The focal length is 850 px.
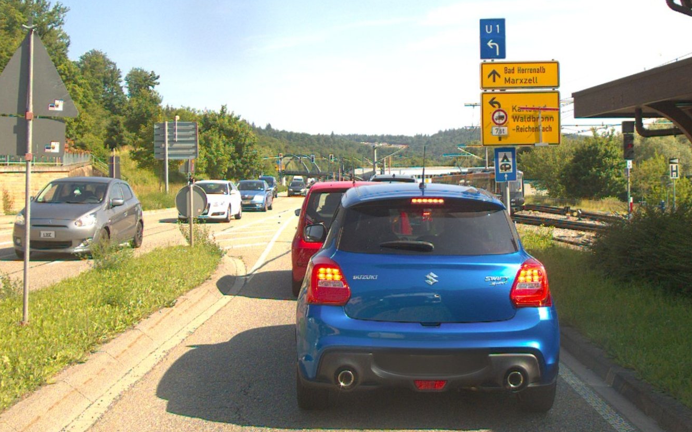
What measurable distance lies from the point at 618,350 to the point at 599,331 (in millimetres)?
642

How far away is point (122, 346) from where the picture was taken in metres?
7.22

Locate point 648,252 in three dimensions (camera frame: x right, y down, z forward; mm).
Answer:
(3796, 432, 10574)

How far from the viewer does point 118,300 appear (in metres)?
8.86

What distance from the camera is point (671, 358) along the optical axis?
21.2ft

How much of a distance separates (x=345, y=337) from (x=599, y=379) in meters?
2.42

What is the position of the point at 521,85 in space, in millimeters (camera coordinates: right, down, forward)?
(3988, -2833, 19104)

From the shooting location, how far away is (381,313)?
17.3ft

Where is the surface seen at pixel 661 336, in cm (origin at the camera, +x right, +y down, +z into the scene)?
(260, 95, 698)

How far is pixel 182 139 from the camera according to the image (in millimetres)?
60155

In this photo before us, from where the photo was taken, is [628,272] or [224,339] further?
[628,272]

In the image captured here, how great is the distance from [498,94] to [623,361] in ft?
43.1

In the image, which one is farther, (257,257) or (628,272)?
(257,257)

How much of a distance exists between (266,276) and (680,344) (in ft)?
24.8

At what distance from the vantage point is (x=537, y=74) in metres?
19.1

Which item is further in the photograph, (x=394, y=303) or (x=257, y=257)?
(x=257, y=257)

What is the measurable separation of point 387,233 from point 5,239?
1711 cm

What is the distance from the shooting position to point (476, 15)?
1874 cm

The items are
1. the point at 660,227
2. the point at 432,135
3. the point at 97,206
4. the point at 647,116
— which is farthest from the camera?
the point at 432,135

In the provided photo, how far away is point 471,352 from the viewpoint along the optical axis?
5190 mm

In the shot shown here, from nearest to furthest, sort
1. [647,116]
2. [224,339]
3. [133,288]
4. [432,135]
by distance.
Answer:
[224,339]
[133,288]
[647,116]
[432,135]

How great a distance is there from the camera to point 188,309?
9.45 meters

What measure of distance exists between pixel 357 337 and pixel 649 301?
18.3ft
